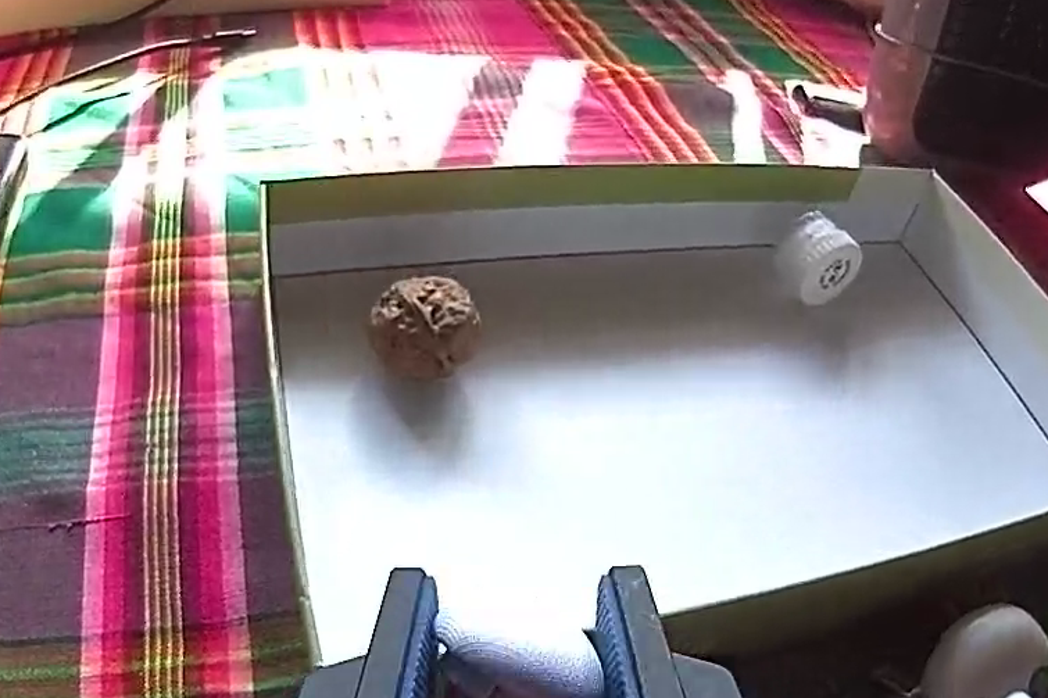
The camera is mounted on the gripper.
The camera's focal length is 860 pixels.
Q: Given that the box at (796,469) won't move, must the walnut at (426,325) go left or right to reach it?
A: right
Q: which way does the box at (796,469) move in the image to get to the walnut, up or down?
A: up
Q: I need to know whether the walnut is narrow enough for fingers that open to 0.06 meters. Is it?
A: yep
